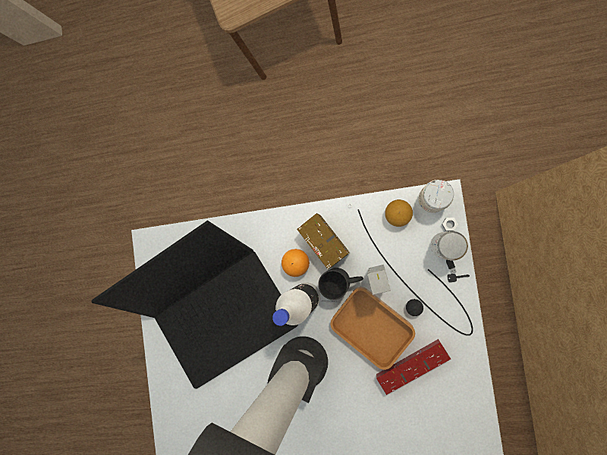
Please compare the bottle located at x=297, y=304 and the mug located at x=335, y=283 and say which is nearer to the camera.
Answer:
the bottle
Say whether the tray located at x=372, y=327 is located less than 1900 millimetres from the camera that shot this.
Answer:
yes
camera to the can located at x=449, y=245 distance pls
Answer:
893 millimetres
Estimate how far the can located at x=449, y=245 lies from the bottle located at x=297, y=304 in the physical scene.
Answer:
365 millimetres
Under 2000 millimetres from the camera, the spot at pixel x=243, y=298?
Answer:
yes
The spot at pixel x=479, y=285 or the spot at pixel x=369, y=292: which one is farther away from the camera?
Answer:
the spot at pixel x=479, y=285
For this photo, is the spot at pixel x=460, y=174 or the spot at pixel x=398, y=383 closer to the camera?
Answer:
the spot at pixel x=398, y=383
